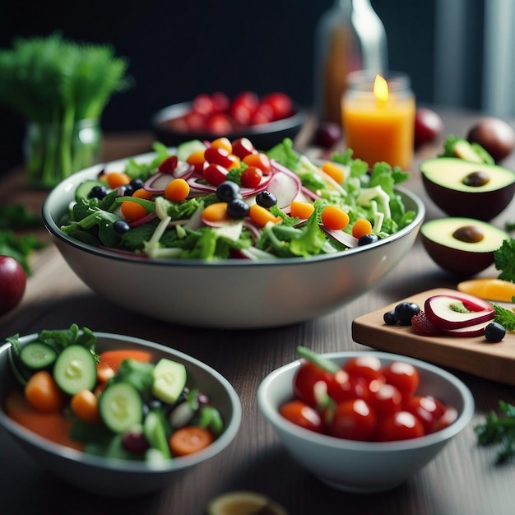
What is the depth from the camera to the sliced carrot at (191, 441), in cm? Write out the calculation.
Opposite edges: (169, 447), (212, 433)
True size across the view ≈ 2.6 cm
Size in the image = sqrt((212 - 169)^2 + (447 - 433)^2) = 45 px
Focal length ≈ 1100 px
Depth = focal length * true size / size in the image = 1100 * 2.6 / 45 = 63.6 cm
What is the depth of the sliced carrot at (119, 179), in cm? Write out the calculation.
Opposite edges: (105, 179), (130, 179)
True size across the view ≈ 2.1 cm
Size in the image = 130 - 105 = 25 px
Depth = focal length * true size / size in the image = 1100 * 2.1 / 25 = 92.4 cm
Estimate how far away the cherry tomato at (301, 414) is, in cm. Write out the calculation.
Opposite edges: (281, 406), (322, 429)
True size across the view ≈ 2.8 cm
Size in the image = sqrt((322 - 281)^2 + (429 - 406)^2) = 47 px
Depth = focal length * true size / size in the image = 1100 * 2.8 / 47 = 65.5 cm
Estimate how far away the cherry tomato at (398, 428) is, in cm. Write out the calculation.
Opposite edges: (377, 435), (424, 429)
True size across the view ≈ 2.7 cm
Size in the image = sqrt((424 - 377)^2 + (435 - 429)^2) = 47 px
Depth = focal length * true size / size in the image = 1100 * 2.7 / 47 = 63.2 cm
